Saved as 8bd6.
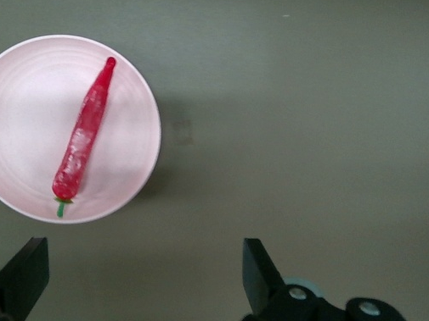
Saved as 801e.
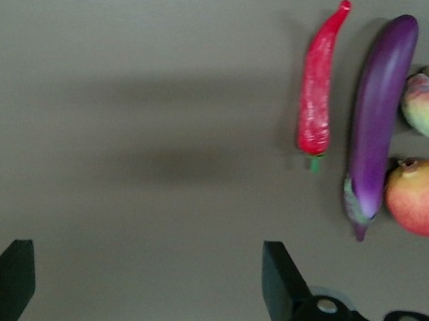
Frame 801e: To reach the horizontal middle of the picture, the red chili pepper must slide left.
